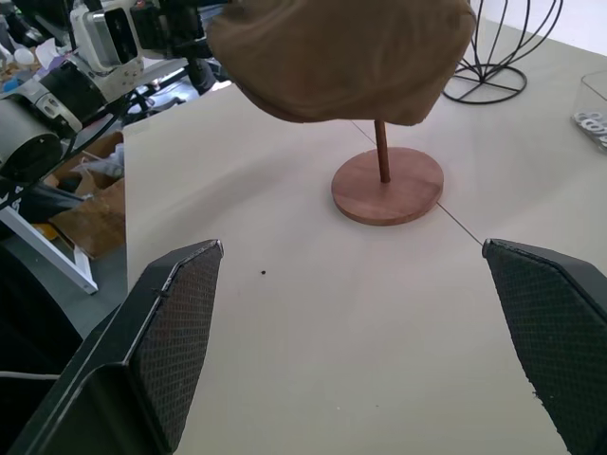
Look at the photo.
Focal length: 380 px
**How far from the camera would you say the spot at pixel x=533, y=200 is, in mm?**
418 millimeters, roughly.

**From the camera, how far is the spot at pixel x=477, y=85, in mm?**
It's 609 millimeters away.

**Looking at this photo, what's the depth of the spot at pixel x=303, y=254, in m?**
Depth: 0.443 meters.

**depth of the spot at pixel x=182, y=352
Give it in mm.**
The spot at pixel x=182, y=352 sits about 73 millimeters away.

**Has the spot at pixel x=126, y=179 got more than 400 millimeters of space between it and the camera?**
Yes.

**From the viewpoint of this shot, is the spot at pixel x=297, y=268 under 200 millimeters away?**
No.

